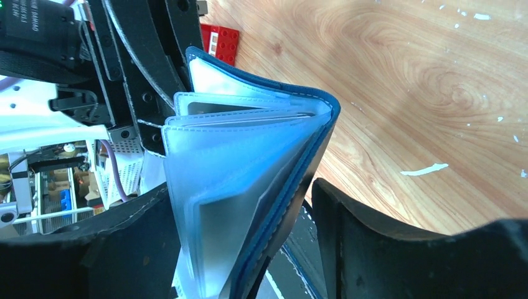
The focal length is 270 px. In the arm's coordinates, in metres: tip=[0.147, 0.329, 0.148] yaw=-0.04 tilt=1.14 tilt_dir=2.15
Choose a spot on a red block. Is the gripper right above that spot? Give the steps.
Red block: pixel (220, 37)
Where the gripper would land: (376, 163)
Gap right in the image ≈ -0.214 m
Gap up in the image ≈ 0.164 m
Image right, in the arm's axes = (cos(yaw), sin(yaw)) = (cos(-0.04), sin(-0.04)) = (0.999, -0.040)
Image up, in the arm's axes = (-sin(yaw), cos(yaw)) = (0.040, 0.999)
Move = gap right × image right + gap up × image up = -0.214 × (0.999, -0.040) + 0.164 × (0.040, 0.999) = (-0.207, 0.172) m
New position = tip + move = (0.147, 0.329) + (-0.207, 0.172) = (-0.060, 0.501) m
Length of the move = √((-0.207)² + 0.172²) = 0.269 m
Lined up (within 0.02 m)? 0.269 ≥ 0.02, so no
